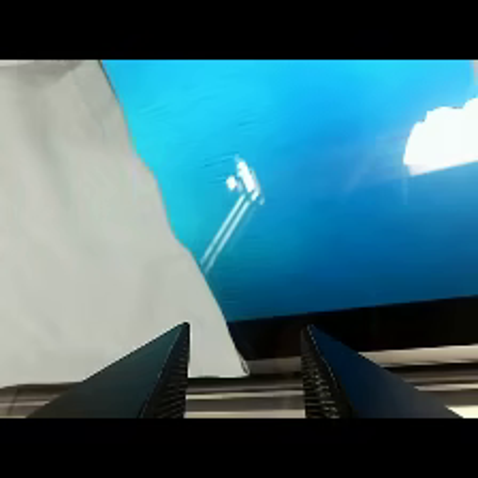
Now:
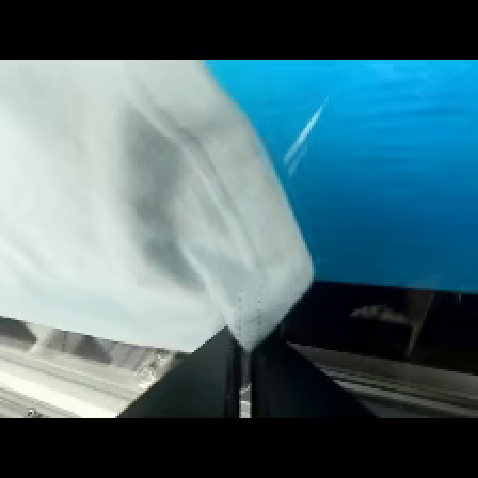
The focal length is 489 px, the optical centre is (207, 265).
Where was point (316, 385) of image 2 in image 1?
on the gripper
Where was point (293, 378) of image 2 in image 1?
on the gripper
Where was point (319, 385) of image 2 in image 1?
on the gripper
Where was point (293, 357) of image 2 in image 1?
on the gripper
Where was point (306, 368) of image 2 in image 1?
on the gripper
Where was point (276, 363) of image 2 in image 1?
on the gripper
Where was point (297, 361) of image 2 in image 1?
on the gripper
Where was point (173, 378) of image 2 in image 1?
on the gripper
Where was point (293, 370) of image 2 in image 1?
on the gripper
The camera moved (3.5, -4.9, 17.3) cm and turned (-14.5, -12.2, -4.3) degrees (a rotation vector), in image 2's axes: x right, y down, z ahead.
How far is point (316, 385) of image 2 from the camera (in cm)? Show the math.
Match in image 1: it moves with the camera, so can't triangulate
Depth by eye ~ 11.6 cm
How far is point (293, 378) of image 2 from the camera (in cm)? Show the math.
Match in image 1: it moves with the camera, so can't triangulate
Depth by eye ~ 12.0 cm
